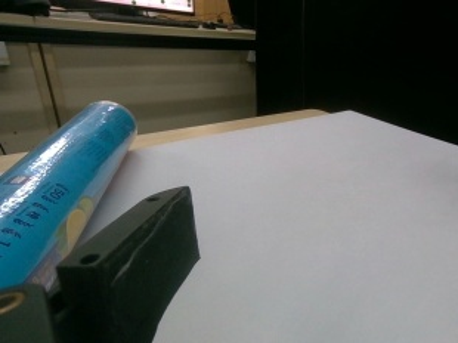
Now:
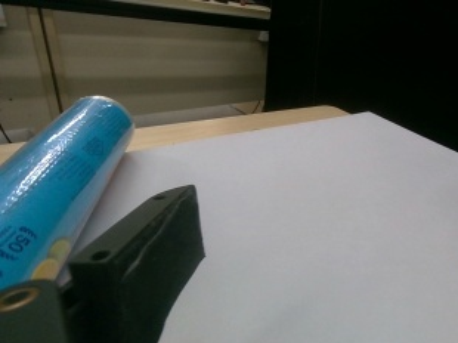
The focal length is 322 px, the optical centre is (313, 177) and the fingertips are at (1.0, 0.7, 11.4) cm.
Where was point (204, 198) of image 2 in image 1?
[199, 197]
